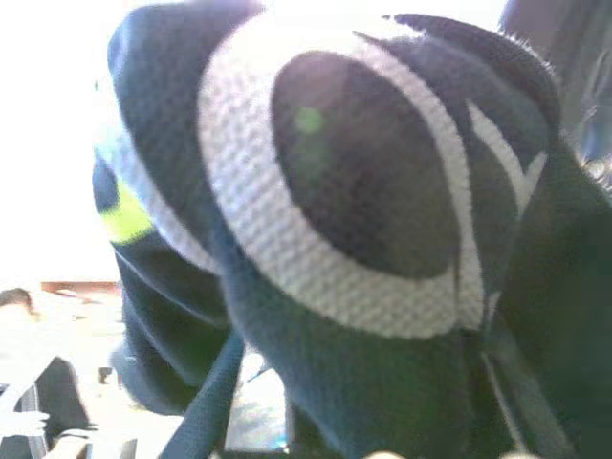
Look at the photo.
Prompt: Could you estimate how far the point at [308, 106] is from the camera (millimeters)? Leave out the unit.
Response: 61

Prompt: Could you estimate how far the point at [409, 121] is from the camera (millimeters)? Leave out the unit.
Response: 63

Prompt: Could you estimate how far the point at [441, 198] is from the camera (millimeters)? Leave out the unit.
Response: 65

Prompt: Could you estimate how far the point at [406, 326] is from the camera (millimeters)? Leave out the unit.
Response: 63

